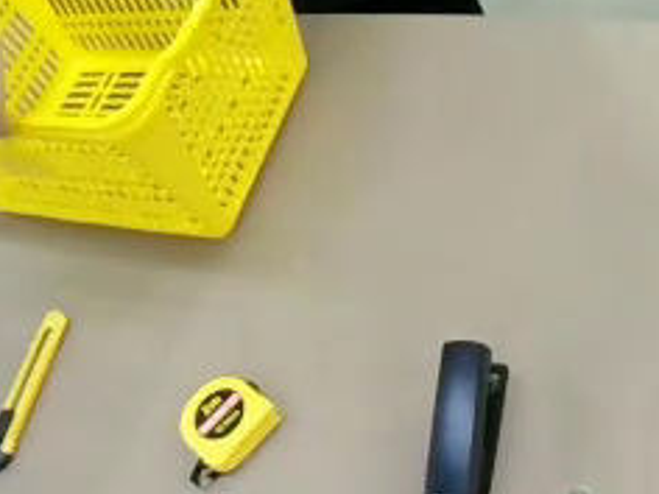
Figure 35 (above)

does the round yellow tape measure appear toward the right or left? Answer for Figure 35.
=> left
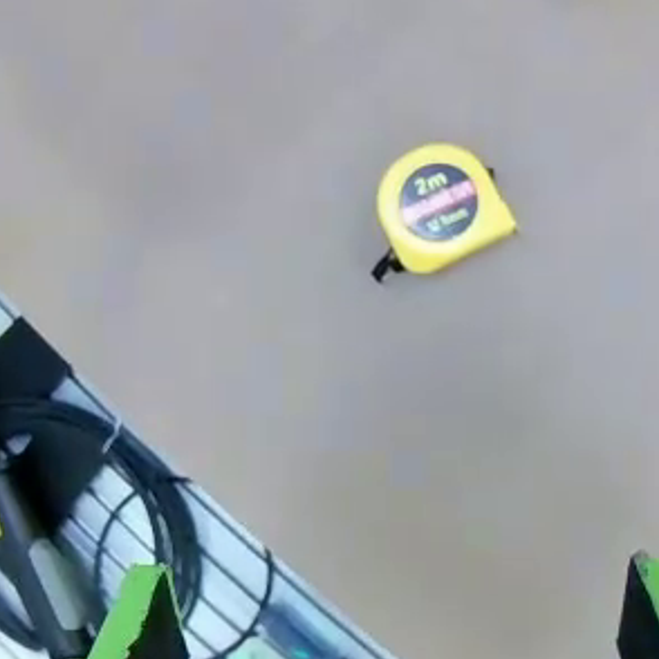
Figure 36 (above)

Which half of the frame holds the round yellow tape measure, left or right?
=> right
